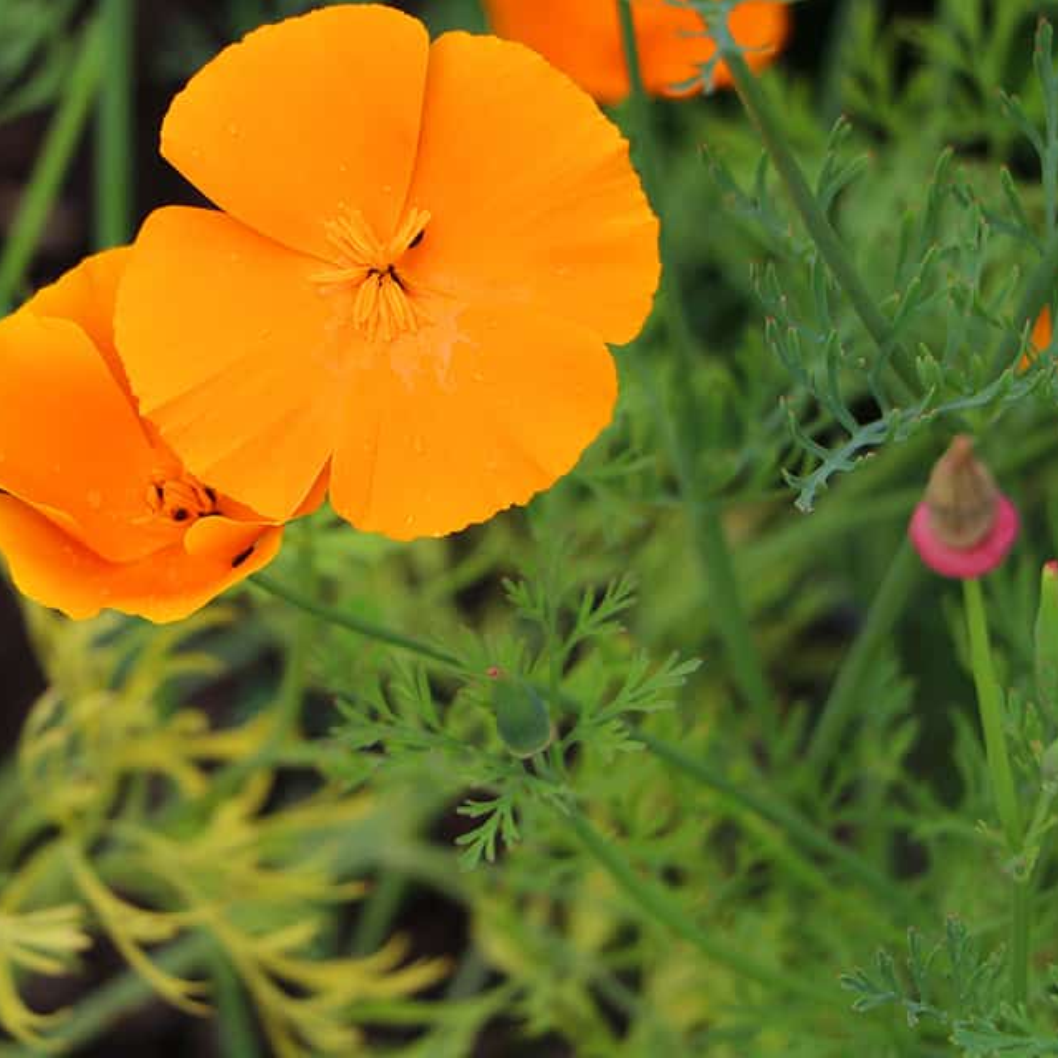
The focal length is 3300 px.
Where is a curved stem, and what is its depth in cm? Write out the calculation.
Pixel: (1000, 779)
Edge pixels: (972, 580), (1024, 1005)
Span in pixels = √((1024 − 972)² + (1005 − 580)²) = 428 px
Physical span ≈ 4.7 cm
Distance = focal length × physical span / span in pixels = 3300 × 4.7 / 428 = 36.2 cm
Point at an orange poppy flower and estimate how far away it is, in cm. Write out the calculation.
Pixel: (386, 272)
Edge pixels: (156, 428), (610, 125)
Span in pixels = √((610 − 156)² + (428 − 125)²) = 546 px
Physical span ≈ 6.1 cm
Distance = focal length × physical span / span in pixels = 3300 × 6.1 / 546 = 36.9 cm
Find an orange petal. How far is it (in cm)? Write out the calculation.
Pixel: (527, 192)
Edge pixels: (436, 42), (620, 343)
Span in pixels = √((620 − 436)² + (343 − 42)²) = 353 px
Physical span ≈ 3.9 cm
Distance = focal length × physical span / span in pixels = 3300 × 3.9 / 353 = 36.5 cm
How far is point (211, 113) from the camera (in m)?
0.365
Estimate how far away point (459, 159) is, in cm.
37.3
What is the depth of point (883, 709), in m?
0.454
